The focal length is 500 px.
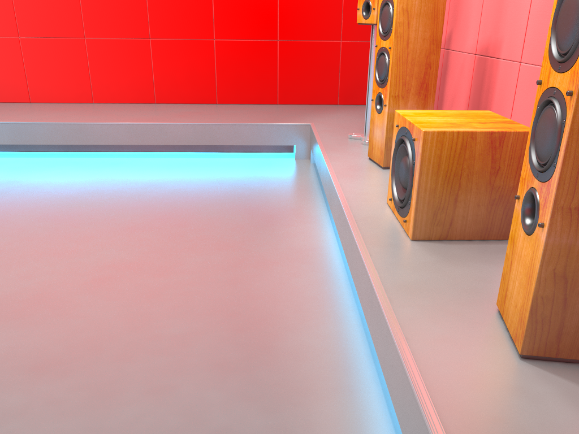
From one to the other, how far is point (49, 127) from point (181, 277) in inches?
80.9

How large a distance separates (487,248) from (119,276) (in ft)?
4.29

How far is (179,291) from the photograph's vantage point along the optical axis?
1.80 meters

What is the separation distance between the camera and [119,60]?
13.0ft

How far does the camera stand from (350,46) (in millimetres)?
3990

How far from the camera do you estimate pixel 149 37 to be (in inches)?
154

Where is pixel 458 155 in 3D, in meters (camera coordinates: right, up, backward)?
(0.51, 0.19, -1.52)

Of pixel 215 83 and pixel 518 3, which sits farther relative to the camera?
pixel 215 83

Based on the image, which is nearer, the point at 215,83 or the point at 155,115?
the point at 155,115

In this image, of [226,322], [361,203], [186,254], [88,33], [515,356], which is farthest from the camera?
[88,33]

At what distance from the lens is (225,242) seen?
2.19 m

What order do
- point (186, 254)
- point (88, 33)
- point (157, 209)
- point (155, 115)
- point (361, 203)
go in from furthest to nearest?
point (88, 33) > point (155, 115) > point (157, 209) > point (186, 254) > point (361, 203)

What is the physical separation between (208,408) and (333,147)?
71.0 inches

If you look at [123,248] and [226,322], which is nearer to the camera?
[226,322]

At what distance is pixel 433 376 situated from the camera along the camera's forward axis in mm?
1005

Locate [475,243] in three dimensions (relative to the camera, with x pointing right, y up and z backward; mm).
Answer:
(598, -84, -1610)

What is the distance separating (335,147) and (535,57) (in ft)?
3.60

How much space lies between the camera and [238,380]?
1.36 meters

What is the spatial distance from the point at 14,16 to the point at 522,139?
385 cm

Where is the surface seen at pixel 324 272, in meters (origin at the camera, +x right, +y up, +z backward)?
(0.14, -0.21, -1.95)

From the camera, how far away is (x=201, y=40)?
12.9ft

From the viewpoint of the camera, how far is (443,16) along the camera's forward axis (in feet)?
7.15

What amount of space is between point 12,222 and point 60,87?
204cm
